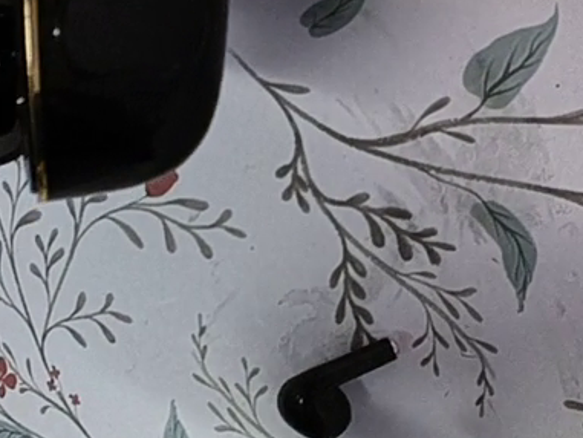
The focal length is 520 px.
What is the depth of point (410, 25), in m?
0.118
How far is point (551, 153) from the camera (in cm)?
10.7
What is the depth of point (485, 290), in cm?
11.3
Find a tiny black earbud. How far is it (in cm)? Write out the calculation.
Position in the image: (312, 405)
Endpoints: (293, 428), (381, 340)
Span in pixels = √((381 - 293)² + (428 - 340)²) = 124 px
Real span ≈ 3.0 cm
Depth = focal length · real span / span in pixels = 520 · 3.0 / 124 = 12.6 cm
